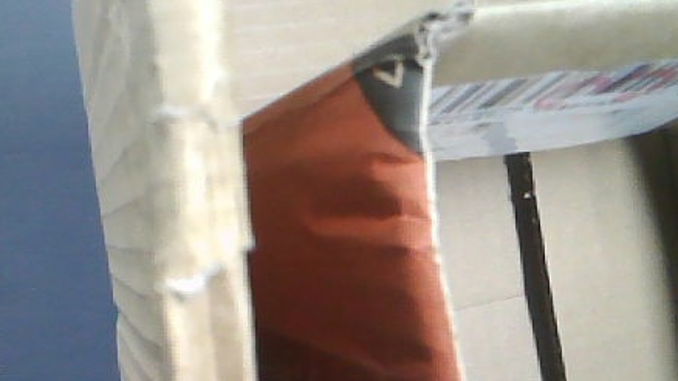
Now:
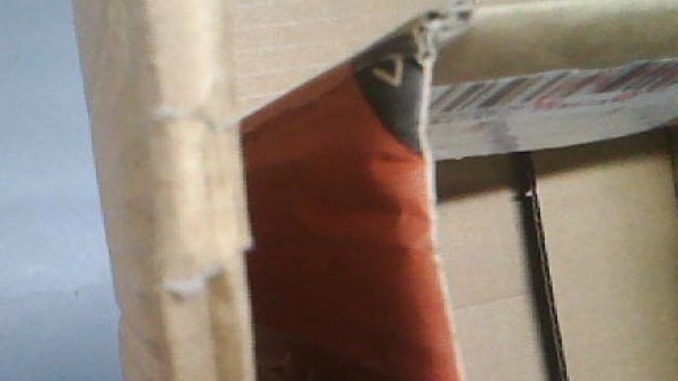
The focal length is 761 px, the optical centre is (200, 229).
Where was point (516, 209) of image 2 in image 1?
[515, 209]
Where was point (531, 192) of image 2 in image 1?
[530, 194]
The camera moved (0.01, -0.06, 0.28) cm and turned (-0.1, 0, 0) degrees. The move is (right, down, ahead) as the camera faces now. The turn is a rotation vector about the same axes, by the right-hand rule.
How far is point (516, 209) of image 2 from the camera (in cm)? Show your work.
Same point in image 1: (515, 209)
Lens distortion: small
Without the rotation = (515, 209) rotated by (0.1, 0, 0) degrees = (515, 208)
Parallax in x = 515 - 516 = -1 px, too small to triangulate
Estimated depth ≈ 29.9 cm
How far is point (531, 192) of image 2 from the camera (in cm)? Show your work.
Same point in image 1: (530, 194)
Lens distortion: small
Without the rotation = (530, 194) rotated by (0.1, 0, 0) degrees = (530, 193)
Parallax in x = 530 - 531 = -1 px, too small to triangulate
Estimated depth ≈ 29.8 cm
